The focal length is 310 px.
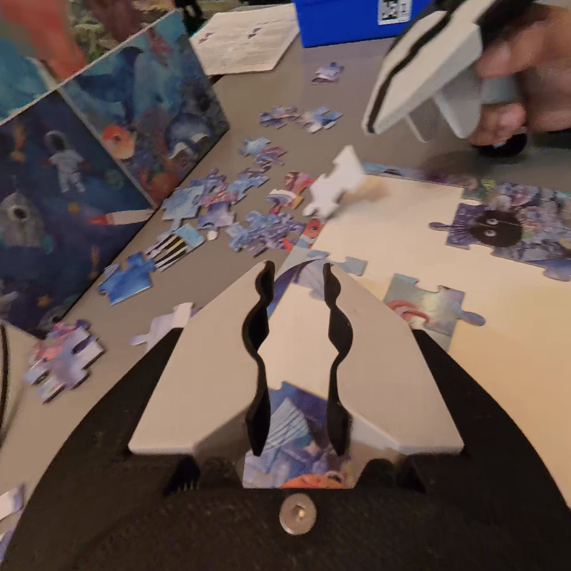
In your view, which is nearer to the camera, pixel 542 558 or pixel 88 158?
pixel 542 558

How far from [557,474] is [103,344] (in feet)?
0.923

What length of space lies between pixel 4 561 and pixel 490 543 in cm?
7.4

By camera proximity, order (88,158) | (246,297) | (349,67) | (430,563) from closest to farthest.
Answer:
1. (430,563)
2. (246,297)
3. (88,158)
4. (349,67)

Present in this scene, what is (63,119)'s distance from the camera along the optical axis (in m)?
0.249

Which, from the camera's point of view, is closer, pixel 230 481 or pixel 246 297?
pixel 230 481

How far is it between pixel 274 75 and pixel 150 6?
0.667 feet

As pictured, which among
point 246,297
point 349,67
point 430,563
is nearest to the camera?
point 430,563

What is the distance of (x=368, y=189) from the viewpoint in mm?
278

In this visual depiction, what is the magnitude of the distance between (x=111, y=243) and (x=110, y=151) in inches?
3.02

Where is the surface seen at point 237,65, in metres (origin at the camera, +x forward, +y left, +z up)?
(0.501, 0.070, 0.334)

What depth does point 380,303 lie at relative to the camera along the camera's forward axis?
0.346 ft

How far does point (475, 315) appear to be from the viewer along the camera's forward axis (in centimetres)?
18.8

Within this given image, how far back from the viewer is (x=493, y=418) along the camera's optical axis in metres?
0.065

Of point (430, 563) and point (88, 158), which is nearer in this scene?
point (430, 563)

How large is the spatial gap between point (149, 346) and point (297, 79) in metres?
0.401

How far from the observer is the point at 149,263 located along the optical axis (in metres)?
0.276

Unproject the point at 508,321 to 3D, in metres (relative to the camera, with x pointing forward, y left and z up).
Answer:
(0.182, -0.136, -0.022)

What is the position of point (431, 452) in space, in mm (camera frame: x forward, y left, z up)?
(60, -30, -34)

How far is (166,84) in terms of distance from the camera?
0.317 meters

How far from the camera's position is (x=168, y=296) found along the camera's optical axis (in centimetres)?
25.1

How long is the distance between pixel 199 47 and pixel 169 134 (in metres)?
0.373

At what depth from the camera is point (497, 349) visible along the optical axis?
0.568 ft
